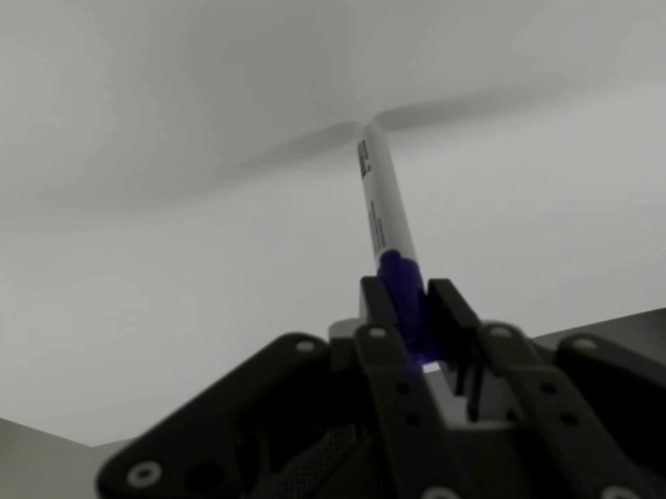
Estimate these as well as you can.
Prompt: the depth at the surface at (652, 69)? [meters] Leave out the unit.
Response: 0.251

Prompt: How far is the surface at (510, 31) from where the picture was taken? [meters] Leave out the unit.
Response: 0.225

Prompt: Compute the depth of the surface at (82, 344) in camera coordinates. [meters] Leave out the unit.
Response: 0.420

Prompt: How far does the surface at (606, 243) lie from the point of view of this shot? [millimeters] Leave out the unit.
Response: 383

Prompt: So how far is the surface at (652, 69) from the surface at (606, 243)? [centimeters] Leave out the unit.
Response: 16.4

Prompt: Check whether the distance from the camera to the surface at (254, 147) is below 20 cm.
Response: no

